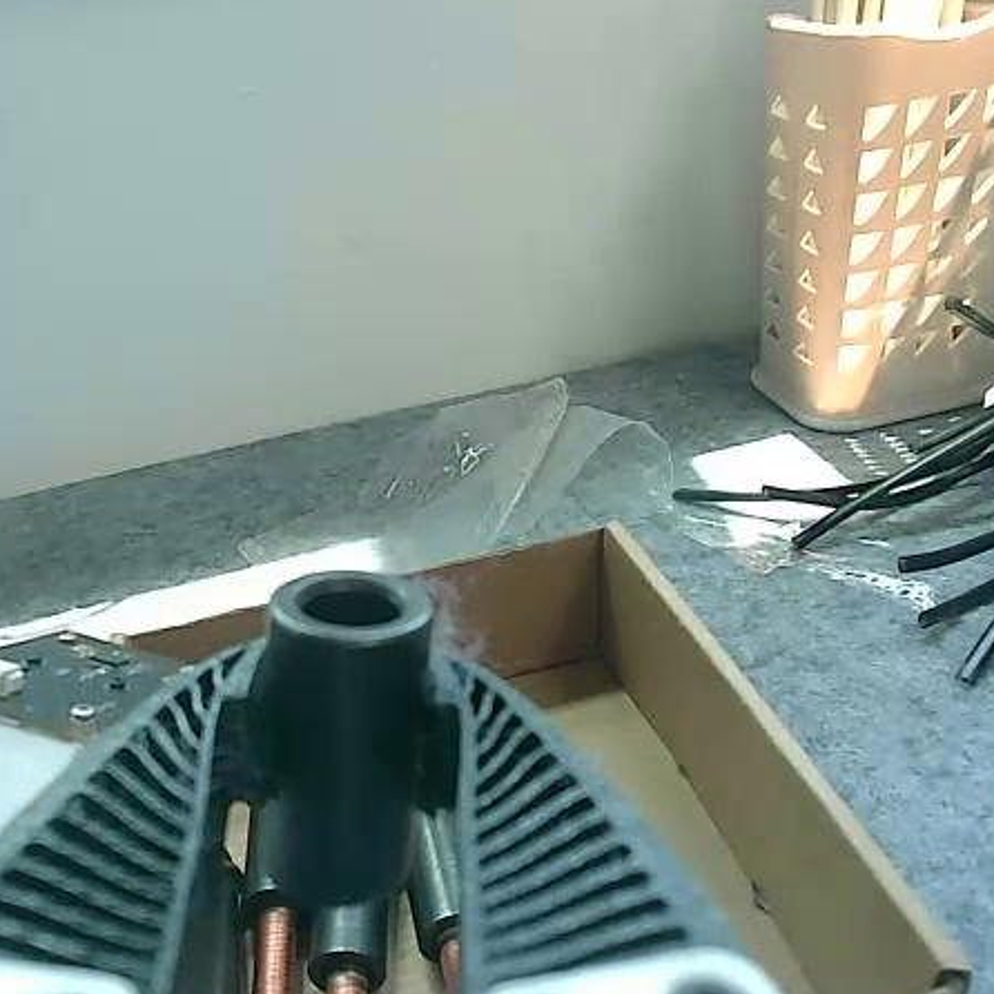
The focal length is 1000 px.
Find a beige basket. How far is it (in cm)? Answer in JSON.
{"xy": [908, 190], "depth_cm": 38.1}
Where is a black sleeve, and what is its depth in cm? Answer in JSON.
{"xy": [344, 712], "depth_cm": 11.0}
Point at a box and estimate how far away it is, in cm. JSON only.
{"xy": [709, 712], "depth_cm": 25.2}
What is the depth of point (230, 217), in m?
0.44
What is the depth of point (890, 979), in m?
0.19
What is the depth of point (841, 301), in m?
0.40
